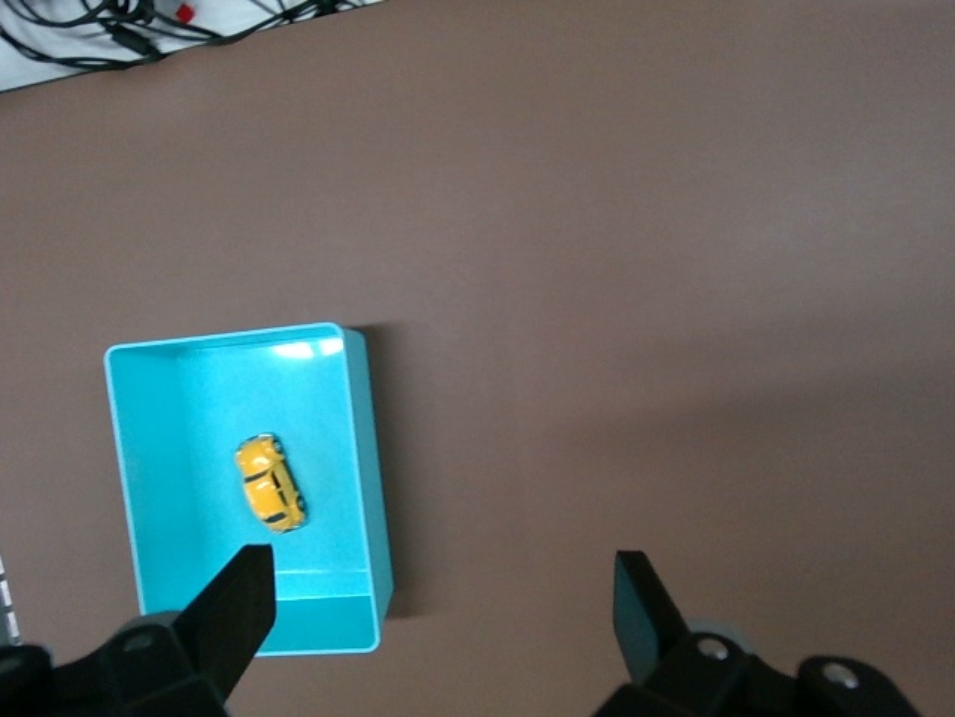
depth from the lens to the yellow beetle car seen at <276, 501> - 63.2 cm
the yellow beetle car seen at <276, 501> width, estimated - 5.0 cm
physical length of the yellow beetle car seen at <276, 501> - 11.1 cm
